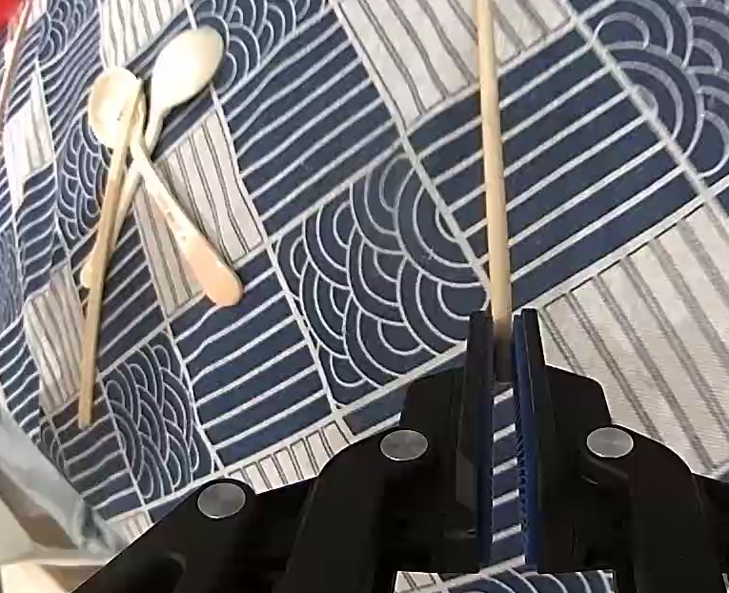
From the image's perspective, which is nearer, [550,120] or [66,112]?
[550,120]

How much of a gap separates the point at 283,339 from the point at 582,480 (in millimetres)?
168

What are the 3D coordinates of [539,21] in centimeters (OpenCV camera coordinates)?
(5.9, -9.5, 18.0)

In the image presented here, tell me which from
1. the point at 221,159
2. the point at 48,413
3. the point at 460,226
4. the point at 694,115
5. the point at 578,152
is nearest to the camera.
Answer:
the point at 694,115

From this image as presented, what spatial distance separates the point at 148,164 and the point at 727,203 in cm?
24.8

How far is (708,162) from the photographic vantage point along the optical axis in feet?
0.498

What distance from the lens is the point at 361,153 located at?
217 mm

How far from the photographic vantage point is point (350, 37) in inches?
8.76

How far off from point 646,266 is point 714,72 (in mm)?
66

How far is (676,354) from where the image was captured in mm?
158

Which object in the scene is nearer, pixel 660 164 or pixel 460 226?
pixel 660 164

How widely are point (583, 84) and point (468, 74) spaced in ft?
0.138

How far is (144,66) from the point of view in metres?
0.296

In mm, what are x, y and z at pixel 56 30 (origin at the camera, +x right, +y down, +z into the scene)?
(-243, -180, 366)

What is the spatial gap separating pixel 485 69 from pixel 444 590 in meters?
0.187

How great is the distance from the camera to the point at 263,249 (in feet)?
0.794

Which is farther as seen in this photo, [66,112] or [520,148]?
[66,112]

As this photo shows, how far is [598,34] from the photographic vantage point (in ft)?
0.555

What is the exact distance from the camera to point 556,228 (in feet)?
0.583

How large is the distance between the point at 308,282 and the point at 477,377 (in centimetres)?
13.6

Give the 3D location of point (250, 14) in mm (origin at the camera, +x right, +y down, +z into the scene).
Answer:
(-60, -130, 255)

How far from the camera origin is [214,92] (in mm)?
263

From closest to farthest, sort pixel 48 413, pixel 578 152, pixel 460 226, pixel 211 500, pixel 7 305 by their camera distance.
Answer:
pixel 211 500 → pixel 578 152 → pixel 460 226 → pixel 48 413 → pixel 7 305
